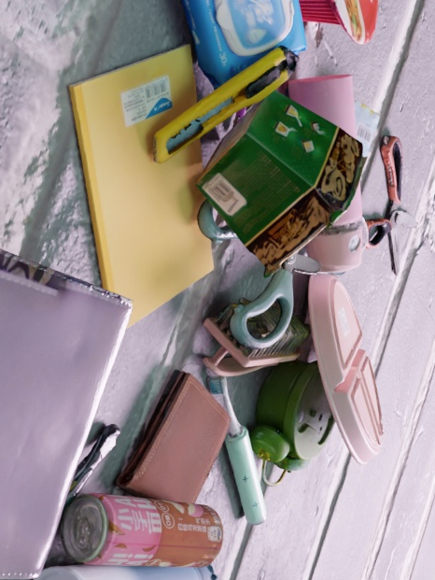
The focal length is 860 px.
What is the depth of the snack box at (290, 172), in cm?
75.0
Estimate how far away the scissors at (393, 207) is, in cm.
115.9
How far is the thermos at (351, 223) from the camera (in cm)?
89.7
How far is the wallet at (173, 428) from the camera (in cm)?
81.1
